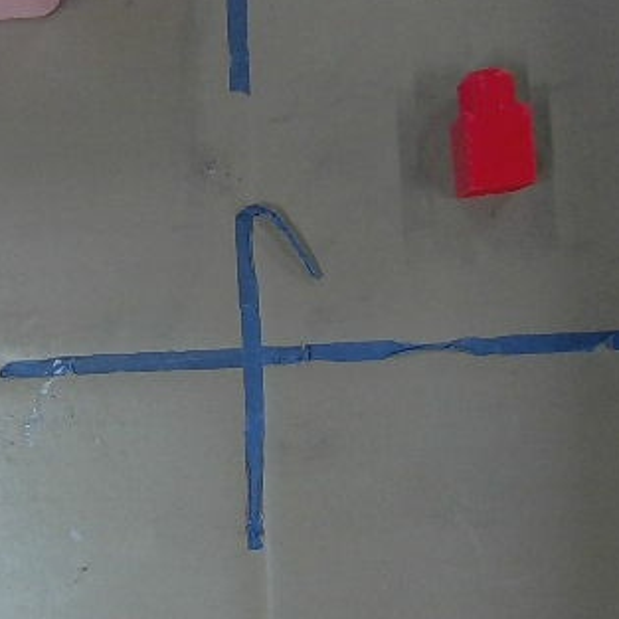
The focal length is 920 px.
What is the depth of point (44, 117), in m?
0.478
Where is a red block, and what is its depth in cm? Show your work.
Pixel: (495, 143)
Endpoints: (487, 70), (497, 192)
Size in pixels = √((497 - 487)² + (192 - 70)²) = 122 px
Actual size ≈ 5.9 cm
Distance = focal length · actual size / size in pixels = 920 · 5.9 / 122 = 44.5 cm
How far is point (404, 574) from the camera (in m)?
0.485
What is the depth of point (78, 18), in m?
0.472
